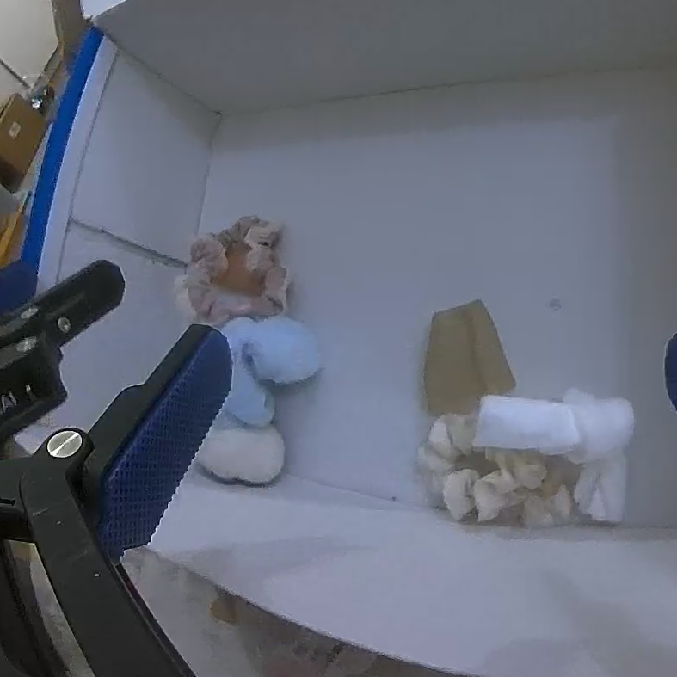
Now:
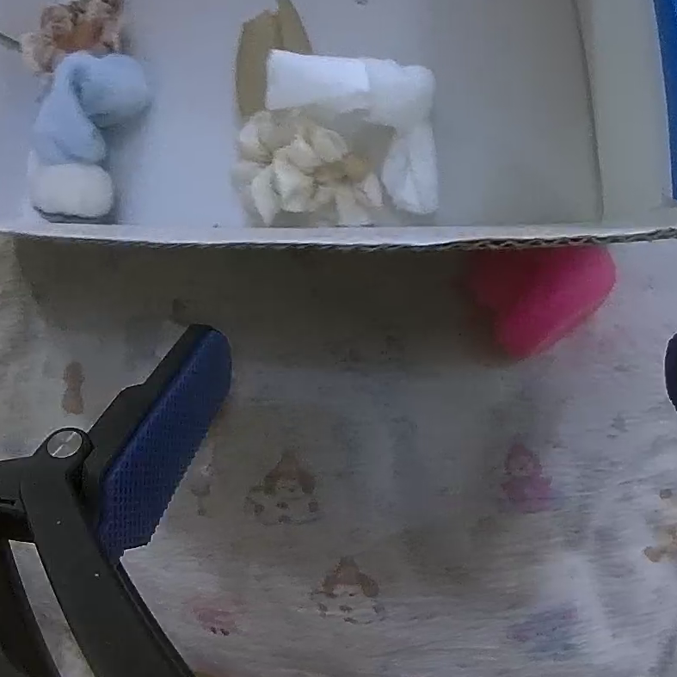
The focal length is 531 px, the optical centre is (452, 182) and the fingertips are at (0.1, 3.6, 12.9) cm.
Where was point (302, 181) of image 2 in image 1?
[500, 502]
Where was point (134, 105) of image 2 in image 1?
[306, 372]
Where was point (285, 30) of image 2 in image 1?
[478, 333]
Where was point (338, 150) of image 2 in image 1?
[538, 479]
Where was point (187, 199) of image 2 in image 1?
[364, 471]
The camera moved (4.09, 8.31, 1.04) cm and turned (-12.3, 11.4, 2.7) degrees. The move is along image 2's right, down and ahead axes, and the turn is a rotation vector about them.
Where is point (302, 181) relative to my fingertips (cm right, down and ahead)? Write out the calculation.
Match in image 1: (500, 502)
Lens distortion: too large to triangulate
Estimated depth: about 19.1 cm
Right of the camera = (x - centre x) * depth / focal length = (302 - 452) * 19.1 / 531 = -5.4 cm
Down from the camera = (y - centre y) * depth / focal length = (181 - 182) * 19.1 / 531 = 0.0 cm
Offset = (right, down, depth) - fingertips = (-5.4, 0.0, 19.1) - (0.1, 3.6, 12.9) = (-5.5, -3.6, 6.2) cm
Is that point where the fingertips would close? no
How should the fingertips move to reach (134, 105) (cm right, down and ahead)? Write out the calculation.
Match in image 1: (306, 372)
Lens distortion: too large to triangulate
Estimated depth: about 22.5 cm
Right of the camera: about -15.6 cm
Down from the camera: about -3.8 cm
Offset = (right, down, depth) - fingertips = (-15.6, -3.8, 22.5) - (0.1, 3.6, 12.9) = (-15.7, -7.4, 9.6) cm
Is that point where the fingertips would close? no
